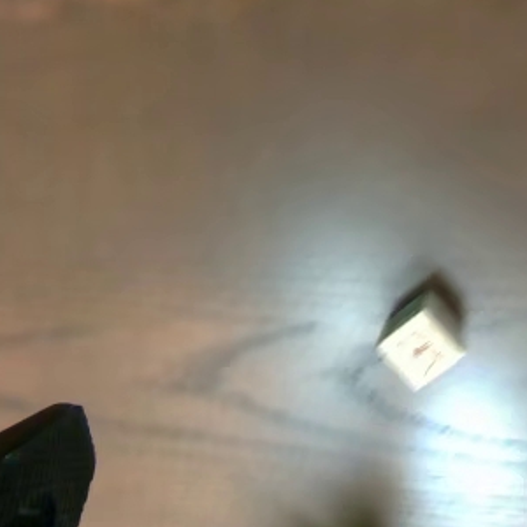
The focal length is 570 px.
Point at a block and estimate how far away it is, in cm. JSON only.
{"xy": [418, 346], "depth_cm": 27.9}
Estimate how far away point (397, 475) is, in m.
0.34
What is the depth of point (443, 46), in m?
0.27
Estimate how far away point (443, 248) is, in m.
0.29
